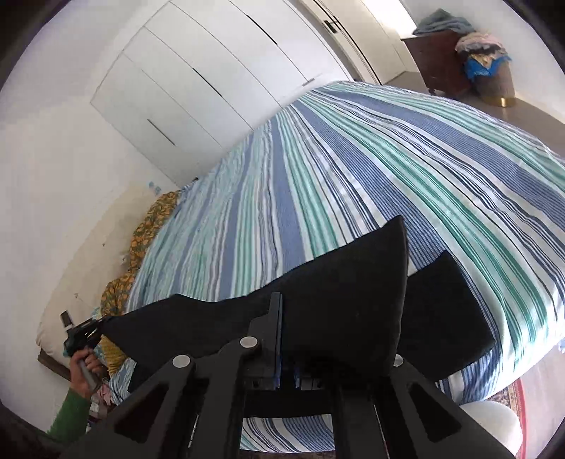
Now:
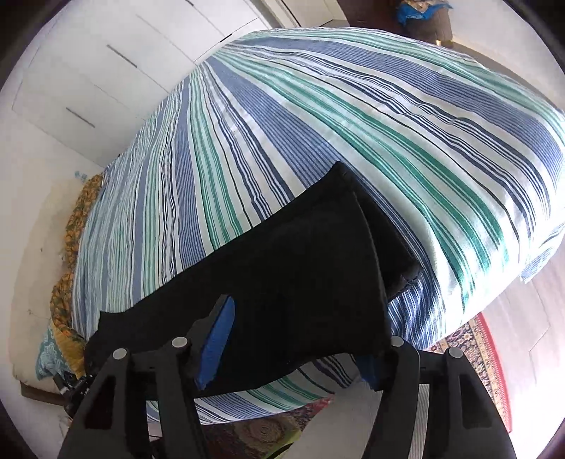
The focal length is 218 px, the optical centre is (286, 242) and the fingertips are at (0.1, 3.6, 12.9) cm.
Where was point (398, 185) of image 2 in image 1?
[486, 277]
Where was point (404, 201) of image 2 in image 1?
[489, 290]
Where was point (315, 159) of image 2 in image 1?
[425, 244]
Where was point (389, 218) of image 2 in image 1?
[478, 303]
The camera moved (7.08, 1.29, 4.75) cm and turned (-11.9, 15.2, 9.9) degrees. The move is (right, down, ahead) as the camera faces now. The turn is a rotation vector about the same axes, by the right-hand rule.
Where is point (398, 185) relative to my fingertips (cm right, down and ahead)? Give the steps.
Match in image 1: (486, 277)
Lens distortion: too large to triangulate
Estimated depth ≈ 15.5 cm
Right of the camera ≈ 9.1 cm
Down from the camera ≈ -4.6 cm
Offset = (right, down, depth) - fingertips = (9.1, -4.6, 15.5) - (0.1, 3.6, 12.9) = (9.0, -8.2, 2.6) cm
Would closing now pinch that exact spot? no
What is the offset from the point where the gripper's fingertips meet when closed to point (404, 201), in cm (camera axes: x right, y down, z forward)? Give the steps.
Match in image 1: (489, 290)
Lens distortion: too large to triangulate
Estimated depth ≈ 14.6 cm
Right of the camera ≈ 9.0 cm
Down from the camera ≈ -3.1 cm
Offset = (right, down, depth) - fingertips = (9.0, -3.1, 14.6) - (0.1, 3.6, 12.9) = (8.9, -6.7, 1.7) cm
Would closing now pinch that exact spot? no
